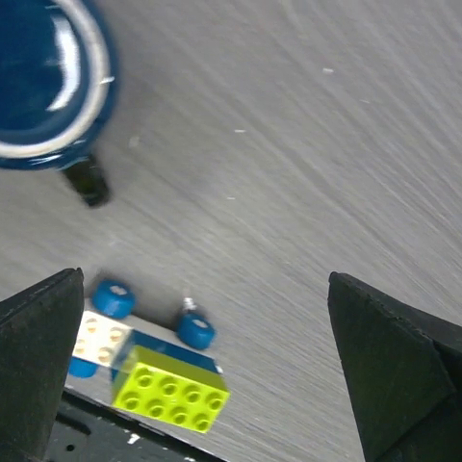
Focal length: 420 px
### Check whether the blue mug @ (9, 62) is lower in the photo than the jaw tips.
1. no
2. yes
1.

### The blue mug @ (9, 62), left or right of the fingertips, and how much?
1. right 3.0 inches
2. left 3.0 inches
2.

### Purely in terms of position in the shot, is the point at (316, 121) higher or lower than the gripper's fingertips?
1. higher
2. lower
1.

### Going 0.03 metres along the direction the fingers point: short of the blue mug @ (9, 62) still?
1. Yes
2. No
1.

